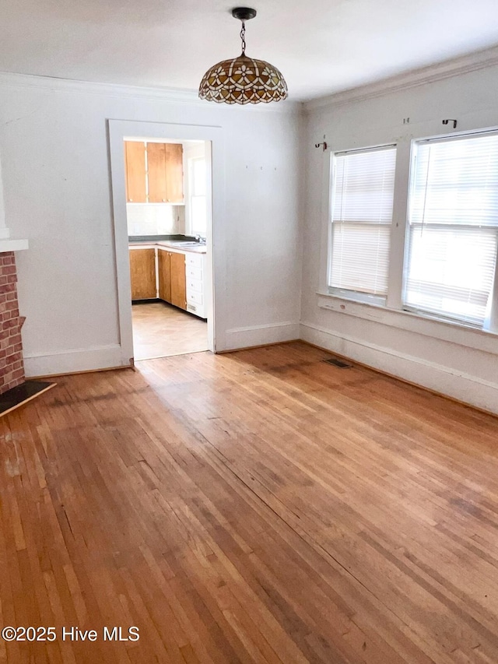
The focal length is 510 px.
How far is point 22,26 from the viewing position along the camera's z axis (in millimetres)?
3047

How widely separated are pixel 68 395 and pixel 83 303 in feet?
3.07

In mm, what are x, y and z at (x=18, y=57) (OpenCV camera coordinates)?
(-1672, -1985, 3697)

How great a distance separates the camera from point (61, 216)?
14.9 ft

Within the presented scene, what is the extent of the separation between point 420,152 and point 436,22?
1320 mm

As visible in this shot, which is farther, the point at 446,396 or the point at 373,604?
the point at 446,396

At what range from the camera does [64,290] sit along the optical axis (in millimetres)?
4664

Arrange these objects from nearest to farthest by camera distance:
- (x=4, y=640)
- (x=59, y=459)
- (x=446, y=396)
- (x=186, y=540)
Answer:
1. (x=4, y=640)
2. (x=186, y=540)
3. (x=59, y=459)
4. (x=446, y=396)

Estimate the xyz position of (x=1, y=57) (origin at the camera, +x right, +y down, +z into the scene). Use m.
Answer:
(-1.79, -1.98, 3.69)

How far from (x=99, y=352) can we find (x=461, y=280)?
10.8 ft

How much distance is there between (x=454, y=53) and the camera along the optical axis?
11.9ft

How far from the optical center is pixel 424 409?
4020mm

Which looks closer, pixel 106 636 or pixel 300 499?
pixel 106 636

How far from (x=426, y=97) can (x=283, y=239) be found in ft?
6.86

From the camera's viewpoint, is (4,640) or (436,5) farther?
(436,5)

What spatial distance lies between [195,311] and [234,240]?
73.4 inches

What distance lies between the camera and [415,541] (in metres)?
2.44

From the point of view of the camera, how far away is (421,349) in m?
4.45

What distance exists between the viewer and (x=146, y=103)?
15.5ft

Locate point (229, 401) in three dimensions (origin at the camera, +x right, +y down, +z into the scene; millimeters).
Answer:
(-163, 569, 4195)

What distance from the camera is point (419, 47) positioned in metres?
3.49

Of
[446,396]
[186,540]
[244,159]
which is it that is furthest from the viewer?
[244,159]

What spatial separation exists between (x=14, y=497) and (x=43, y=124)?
3098 mm
